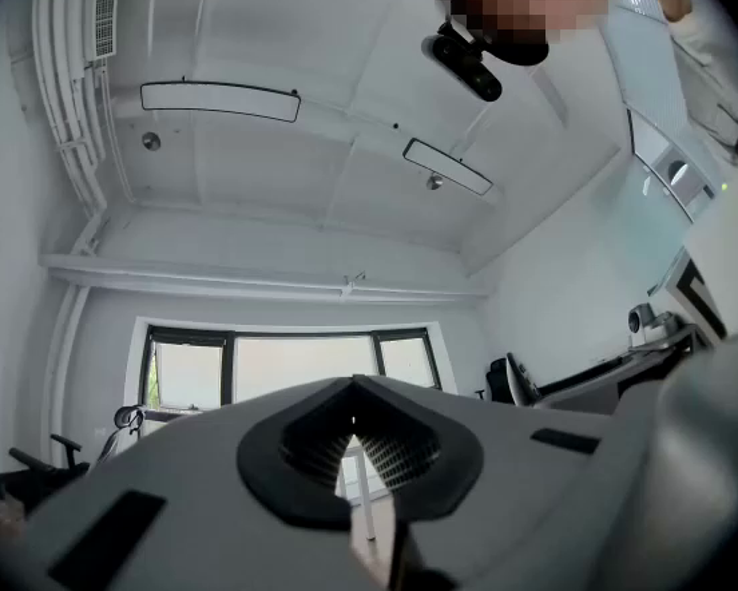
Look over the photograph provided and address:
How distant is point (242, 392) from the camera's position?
1.684 meters

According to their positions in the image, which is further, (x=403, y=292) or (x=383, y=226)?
(x=383, y=226)

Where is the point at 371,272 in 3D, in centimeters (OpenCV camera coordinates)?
(2.7, -29.1, 249.9)

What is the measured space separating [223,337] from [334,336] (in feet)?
4.037

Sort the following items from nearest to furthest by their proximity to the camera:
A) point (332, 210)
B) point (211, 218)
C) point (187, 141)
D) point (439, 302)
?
point (187, 141), point (211, 218), point (332, 210), point (439, 302)

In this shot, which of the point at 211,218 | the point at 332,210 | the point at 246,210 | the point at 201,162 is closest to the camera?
the point at 201,162

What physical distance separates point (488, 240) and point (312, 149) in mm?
3044

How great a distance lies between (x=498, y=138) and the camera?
6.395 ft

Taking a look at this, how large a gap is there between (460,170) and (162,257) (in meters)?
3.118

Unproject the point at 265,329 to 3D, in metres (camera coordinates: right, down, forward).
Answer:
(-1.048, 0.363, 1.896)

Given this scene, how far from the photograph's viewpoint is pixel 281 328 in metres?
1.902

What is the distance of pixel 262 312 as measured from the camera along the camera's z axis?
1.809m

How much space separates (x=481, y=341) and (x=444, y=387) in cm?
104.9

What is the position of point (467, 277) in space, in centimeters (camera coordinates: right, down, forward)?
(177.5, -30.5, 348.4)

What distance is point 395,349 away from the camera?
2.666m

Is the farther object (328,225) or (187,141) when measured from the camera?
(328,225)

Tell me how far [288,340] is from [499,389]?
114.39 inches

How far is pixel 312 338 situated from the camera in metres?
2.250

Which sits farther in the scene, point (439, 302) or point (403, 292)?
point (439, 302)

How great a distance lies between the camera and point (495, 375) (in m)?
2.681

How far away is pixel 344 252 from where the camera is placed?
8.050 feet

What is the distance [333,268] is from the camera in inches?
89.54

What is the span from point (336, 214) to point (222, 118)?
1.727m
